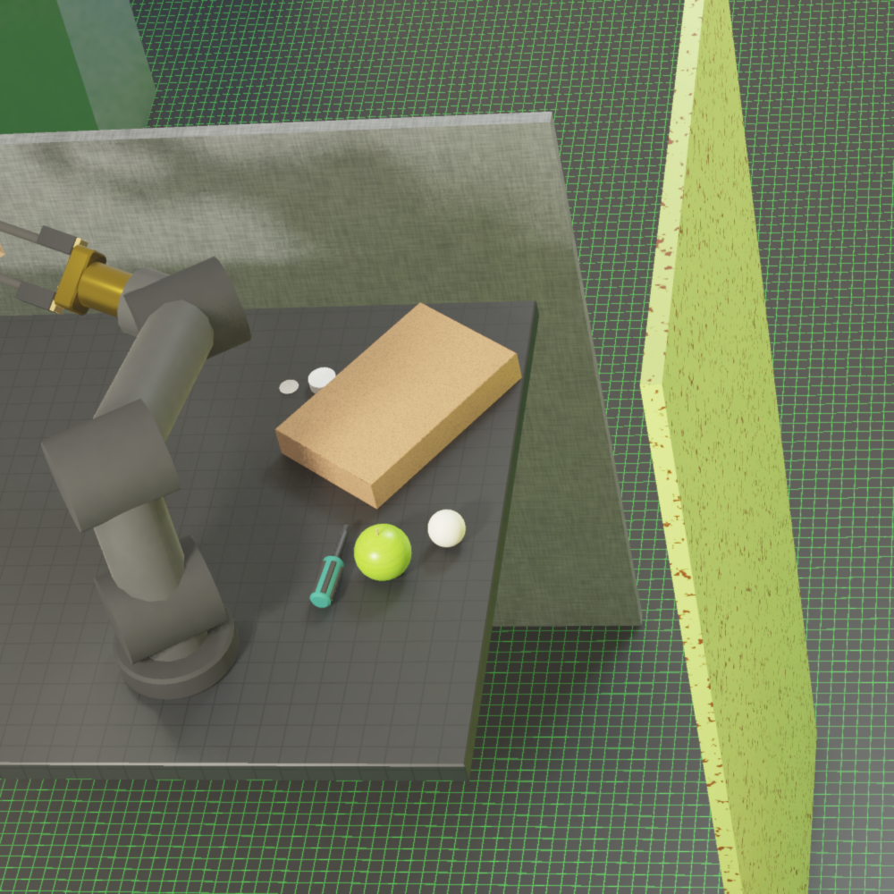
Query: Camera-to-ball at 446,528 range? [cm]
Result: 342
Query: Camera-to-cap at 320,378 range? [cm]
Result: 365
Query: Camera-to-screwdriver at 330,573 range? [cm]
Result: 341
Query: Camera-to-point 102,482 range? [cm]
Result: 315
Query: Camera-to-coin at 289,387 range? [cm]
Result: 367
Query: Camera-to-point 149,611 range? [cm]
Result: 328
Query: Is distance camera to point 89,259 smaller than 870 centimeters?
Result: yep
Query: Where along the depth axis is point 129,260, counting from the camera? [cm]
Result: 405
